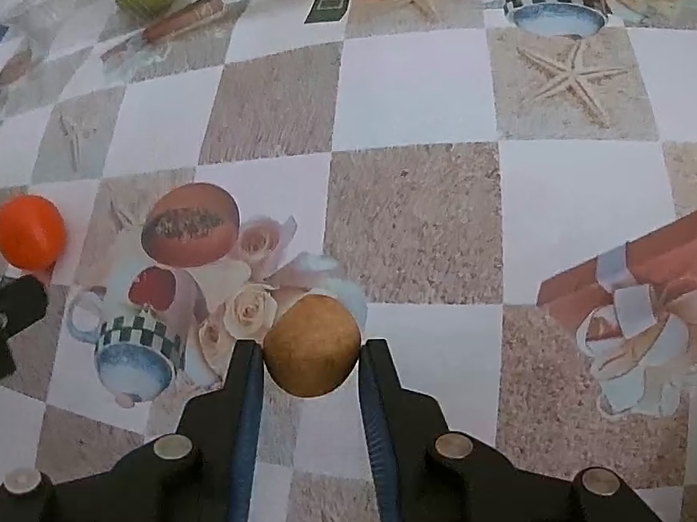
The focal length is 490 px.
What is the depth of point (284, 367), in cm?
11.9
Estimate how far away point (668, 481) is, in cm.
10.8
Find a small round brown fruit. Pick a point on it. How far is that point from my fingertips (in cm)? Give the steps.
Where the fingertips would meet: pixel (308, 364), depth ≈ 12.9 cm
Small round brown fruit: pixel (314, 344), depth ≈ 11.8 cm
Ahead = object depth - fingertip depth = 11.8 - 12.9 = -1.1 cm
Right of the fingertips ≈ 0.1 cm
Down from the fingertips ≈ -0.8 cm
Total distance = sqrt(ahead^2 + right^2 + down^2) = sqrt((-1.1)^2 + 0.1^2 + (-0.8)^2) = 1.4 cm
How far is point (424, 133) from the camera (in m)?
0.187
